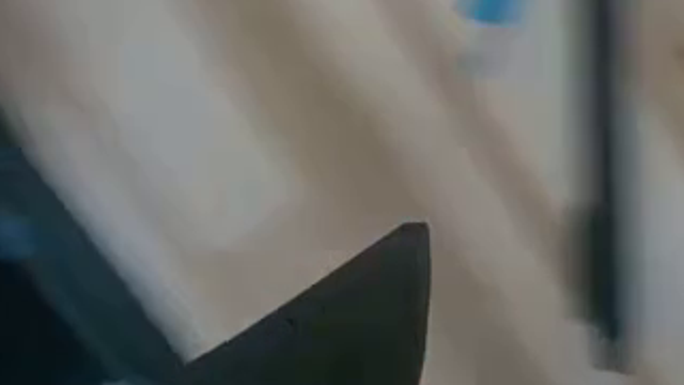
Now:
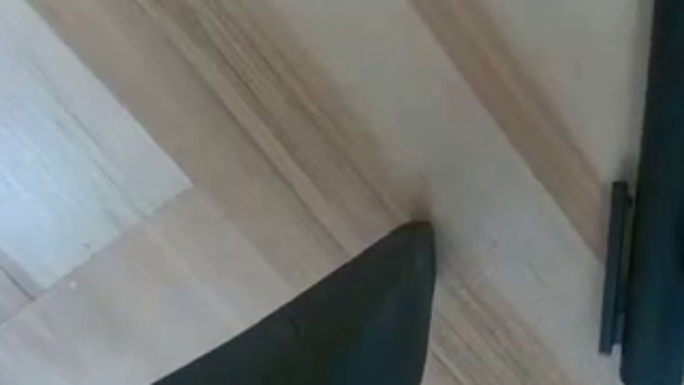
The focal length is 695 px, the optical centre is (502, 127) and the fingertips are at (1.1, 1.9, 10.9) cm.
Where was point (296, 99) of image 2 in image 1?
[374, 148]
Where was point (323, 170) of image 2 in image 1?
[384, 189]
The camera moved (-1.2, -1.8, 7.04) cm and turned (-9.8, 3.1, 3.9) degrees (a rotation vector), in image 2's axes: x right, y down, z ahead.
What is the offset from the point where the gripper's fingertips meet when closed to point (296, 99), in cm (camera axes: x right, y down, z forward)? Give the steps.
In image 1: (374, 148)
Lens distortion: small
Corrected for the turn = (374, 148) rotated by (9.8, -3.1, -3.9) degrees = (331, 38)
Shift in y = 38 - 99 = -61 px
Pixels from centre = 38 - 127 = -89 px
Depth = (focal length * move down - pixels from centre * move ahead) / shift = (695 * (-1.8) - (-89) * 7.04) / (-61) = (-1251 - (-626.56)) / (-61) = -624.44 / (-61) = 10.2 cm
Right of the camera = (x - centre x) * depth / focal length = (296 - 502) * 10.2 / 695 = -3.0 cm
Down from the camera = (y - centre y) * depth / focal length = (99 - 127) * 10.2 / 695 = -0.4 cm
From the fingertips = (right, down, depth) - fingertips = (-3.0, -0.4, 10.2) - (1.1, 1.9, 10.9) = (-4.1, -2.3, -0.7) cm
If I closed now, would that point be between the fingertips? no
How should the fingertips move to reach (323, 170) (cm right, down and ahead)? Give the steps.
In image 1: (384, 189)
Lens distortion: small
Corrected for the turn = (384, 189) rotated by (9.8, -3.1, -3.9) degrees = (346, 79)
Shift in y = 79 - 170 = -91 px
Pixels from centre = 79 - 127 = -48 px
Depth = (focal length * move down - pixels from centre * move ahead) / shift = (695 * (-1.8) - (-48) * 7.04) / (-91) = (-1251 - (-337.92)) / (-91) = -913.08 / (-91) = 10.0 cm
Right of the camera = (x - centre x) * depth / focal length = (323 - 502) * 10.0 / 695 = -2.6 cm
Down from the camera = (y - centre y) * depth / focal length = (170 - 127) * 10.0 / 695 = 0.6 cm
From the fingertips = (right, down, depth) - fingertips = (-2.6, 0.6, 10.0) - (1.1, 1.9, 10.9) = (-3.7, -1.3, -0.9) cm
If I closed now, would that point be between the fingertips? maybe
